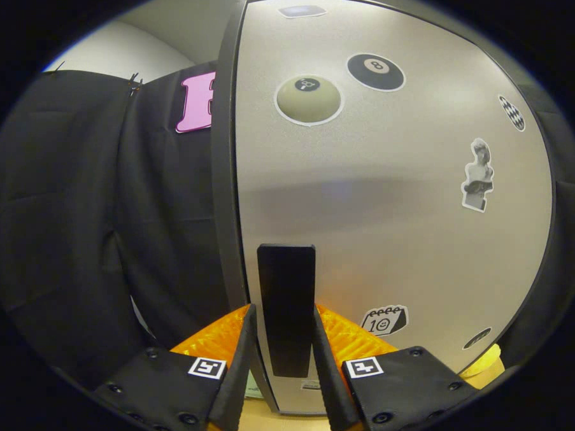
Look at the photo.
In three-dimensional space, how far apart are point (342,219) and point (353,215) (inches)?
About 0.3 inches.
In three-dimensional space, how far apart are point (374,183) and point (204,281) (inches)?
About 34.2 inches.
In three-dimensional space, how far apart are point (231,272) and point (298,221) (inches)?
About 2.6 inches.
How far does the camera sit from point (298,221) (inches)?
Roughly 5.2 inches.
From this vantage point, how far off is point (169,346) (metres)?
Somewhere near 0.860 metres.
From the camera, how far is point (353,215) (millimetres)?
125 millimetres.
